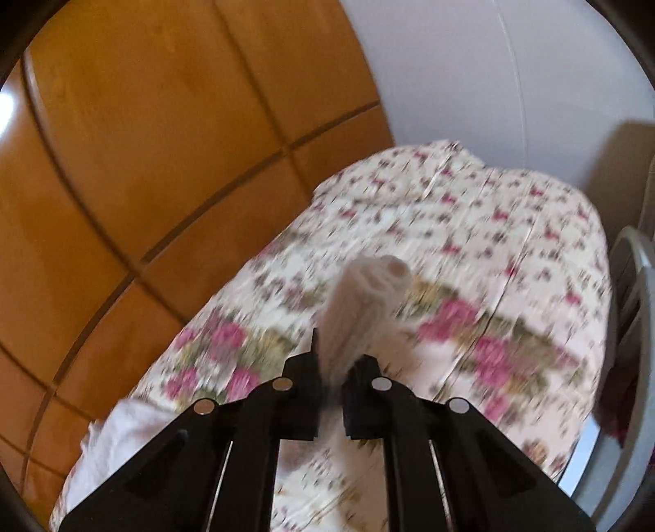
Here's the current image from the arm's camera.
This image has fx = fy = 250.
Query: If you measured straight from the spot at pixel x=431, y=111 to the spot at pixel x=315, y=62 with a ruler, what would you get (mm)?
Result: I get 334 mm.
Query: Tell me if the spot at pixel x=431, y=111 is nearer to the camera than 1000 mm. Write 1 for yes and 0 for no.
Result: 1
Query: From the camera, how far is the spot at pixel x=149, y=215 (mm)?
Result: 349 mm.
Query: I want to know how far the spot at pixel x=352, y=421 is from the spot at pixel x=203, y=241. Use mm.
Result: 462 mm
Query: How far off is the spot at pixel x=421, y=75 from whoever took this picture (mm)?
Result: It's roughly 465 mm from the lens.
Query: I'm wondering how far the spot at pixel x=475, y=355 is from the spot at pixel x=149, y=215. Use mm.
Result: They're about 517 mm apart.
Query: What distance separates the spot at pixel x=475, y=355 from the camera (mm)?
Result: About 218 mm.
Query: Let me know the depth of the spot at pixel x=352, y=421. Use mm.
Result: Looks like 64 mm.
